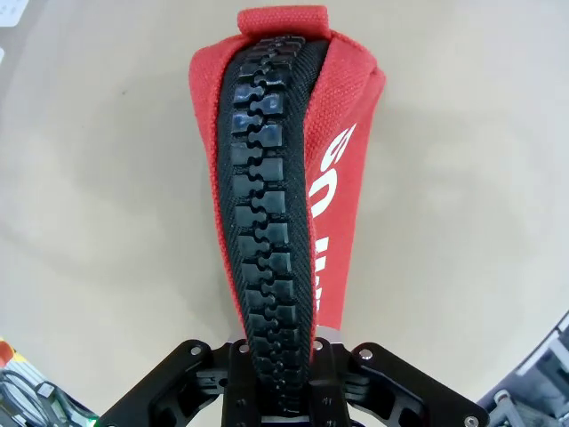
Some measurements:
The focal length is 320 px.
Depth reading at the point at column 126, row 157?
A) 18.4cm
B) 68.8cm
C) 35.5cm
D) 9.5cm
A)
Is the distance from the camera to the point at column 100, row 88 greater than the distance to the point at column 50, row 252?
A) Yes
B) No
B)
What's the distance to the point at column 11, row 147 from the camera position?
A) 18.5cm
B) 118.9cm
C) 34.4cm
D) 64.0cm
A)
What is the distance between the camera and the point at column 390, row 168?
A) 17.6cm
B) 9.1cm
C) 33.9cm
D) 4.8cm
A)
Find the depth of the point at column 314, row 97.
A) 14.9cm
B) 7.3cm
B)
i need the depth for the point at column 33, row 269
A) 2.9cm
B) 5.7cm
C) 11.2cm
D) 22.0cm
D)
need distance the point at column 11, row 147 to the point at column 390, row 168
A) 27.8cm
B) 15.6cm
A)
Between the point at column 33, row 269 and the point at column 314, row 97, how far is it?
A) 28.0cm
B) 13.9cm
A)
